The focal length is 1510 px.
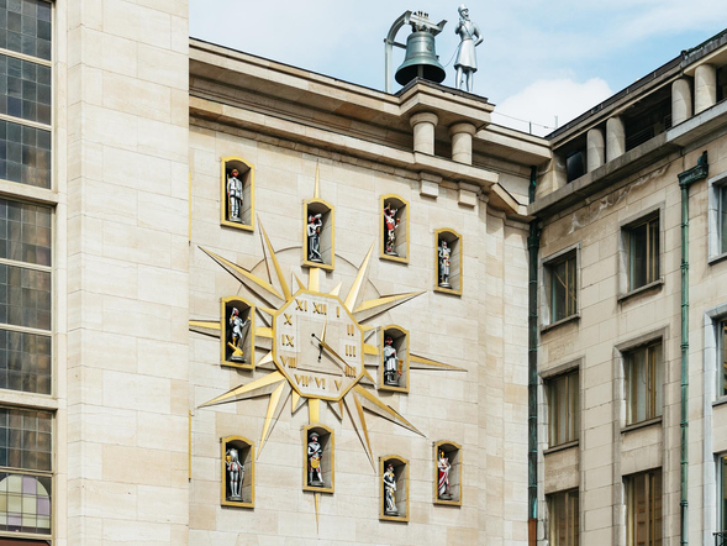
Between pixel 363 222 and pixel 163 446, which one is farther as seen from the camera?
pixel 363 222

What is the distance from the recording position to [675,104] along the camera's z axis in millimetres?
41841

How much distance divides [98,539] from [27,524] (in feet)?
4.92

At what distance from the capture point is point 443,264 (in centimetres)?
4288

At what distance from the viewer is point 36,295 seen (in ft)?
106

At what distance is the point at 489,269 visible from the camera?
44.6 m

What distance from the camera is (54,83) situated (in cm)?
3350

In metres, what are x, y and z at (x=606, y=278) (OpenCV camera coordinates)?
(6.89, 0.16, 43.00)

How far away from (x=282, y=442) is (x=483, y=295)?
8.36 m

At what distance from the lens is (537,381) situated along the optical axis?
147 feet

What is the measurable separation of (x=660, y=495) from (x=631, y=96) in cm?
1156

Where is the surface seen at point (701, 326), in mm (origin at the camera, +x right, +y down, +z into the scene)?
(8757, 1392, 39311)

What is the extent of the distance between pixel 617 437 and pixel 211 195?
42.2 ft

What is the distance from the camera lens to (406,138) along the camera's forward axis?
44708 millimetres

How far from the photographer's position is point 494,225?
149ft

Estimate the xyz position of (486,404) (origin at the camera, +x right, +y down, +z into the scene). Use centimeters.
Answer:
(354, 377, 4333)

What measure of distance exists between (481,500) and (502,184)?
10.1 meters

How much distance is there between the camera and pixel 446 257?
43.0m

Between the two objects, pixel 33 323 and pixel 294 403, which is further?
pixel 294 403

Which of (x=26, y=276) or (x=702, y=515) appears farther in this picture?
(x=702, y=515)

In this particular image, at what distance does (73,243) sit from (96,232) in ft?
1.83
